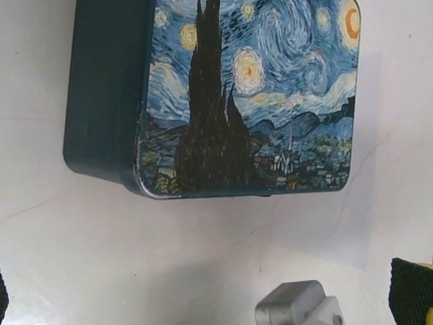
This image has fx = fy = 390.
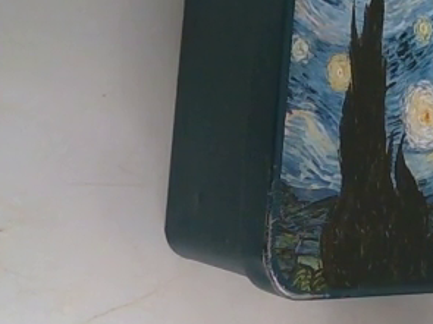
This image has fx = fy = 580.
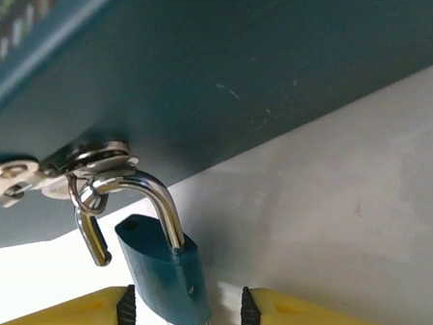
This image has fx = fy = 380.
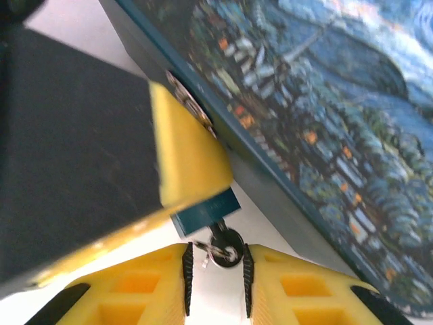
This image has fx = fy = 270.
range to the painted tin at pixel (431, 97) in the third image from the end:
192 mm.
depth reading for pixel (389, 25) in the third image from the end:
182 mm.
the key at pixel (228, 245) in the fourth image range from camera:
93 mm.
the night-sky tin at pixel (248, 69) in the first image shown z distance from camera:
190 mm.
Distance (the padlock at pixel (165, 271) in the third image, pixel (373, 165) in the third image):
54 mm.
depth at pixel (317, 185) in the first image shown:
242 mm.
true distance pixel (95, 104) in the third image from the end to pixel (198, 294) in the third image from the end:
84 mm.
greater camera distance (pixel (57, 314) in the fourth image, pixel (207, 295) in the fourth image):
Pixel (207, 295) in the fourth image.
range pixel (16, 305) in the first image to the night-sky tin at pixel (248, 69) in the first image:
165 mm.
